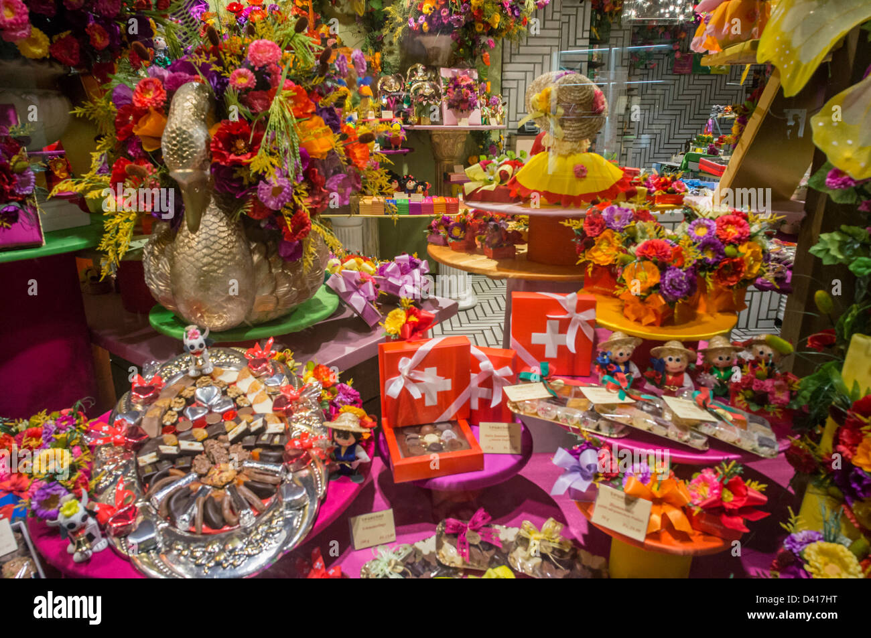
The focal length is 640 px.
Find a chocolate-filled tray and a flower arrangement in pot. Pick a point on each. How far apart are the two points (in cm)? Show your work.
Chocolate-filled tray: at (214, 467), depth ≈ 119.7 cm
Flower arrangement in pot: at (232, 164), depth ≈ 126.7 cm
Offset across the image ≈ 58.2 cm
Depth offset = 126.7 − 119.7 = 7.0 cm
Total distance = √(offset across the image² + depth offset²) = √(58.2² + 7.0²) = 58.6 cm
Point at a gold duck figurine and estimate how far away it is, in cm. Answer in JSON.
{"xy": [217, 240], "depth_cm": 129.4}
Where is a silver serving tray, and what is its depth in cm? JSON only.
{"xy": [238, 539], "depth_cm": 110.5}
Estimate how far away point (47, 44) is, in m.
1.43
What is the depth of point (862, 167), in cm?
101.2
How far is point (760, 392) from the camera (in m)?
1.32
